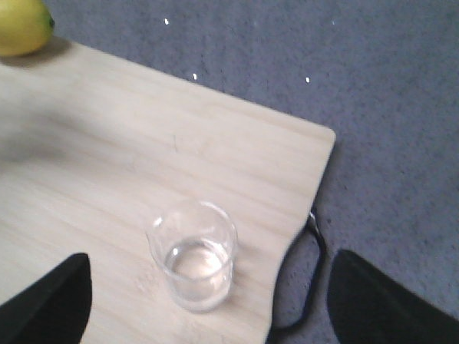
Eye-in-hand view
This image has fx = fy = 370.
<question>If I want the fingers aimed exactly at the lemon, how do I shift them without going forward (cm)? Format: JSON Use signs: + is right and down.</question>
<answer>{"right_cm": -19.0, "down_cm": -7.7}</answer>
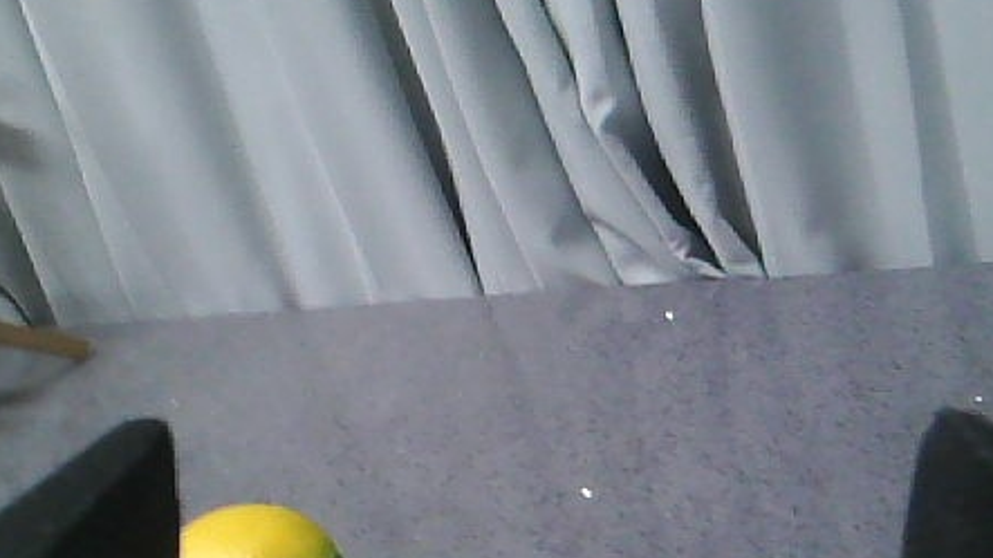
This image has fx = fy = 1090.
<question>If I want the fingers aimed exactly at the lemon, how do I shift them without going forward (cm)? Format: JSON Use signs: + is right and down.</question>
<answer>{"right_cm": -13.6, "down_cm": 23.5}</answer>
